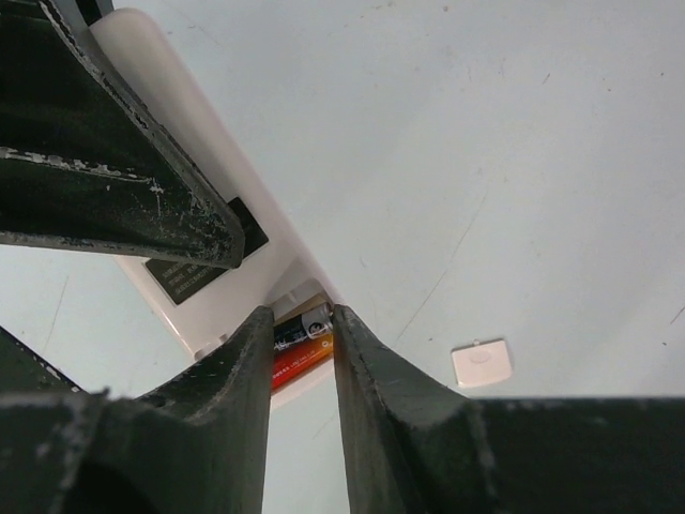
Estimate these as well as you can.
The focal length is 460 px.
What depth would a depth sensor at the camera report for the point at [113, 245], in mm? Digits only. 125
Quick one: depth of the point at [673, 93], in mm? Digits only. 419
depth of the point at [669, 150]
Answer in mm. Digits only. 423
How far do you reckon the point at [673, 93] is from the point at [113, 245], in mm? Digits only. 477
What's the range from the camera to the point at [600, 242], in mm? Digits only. 423
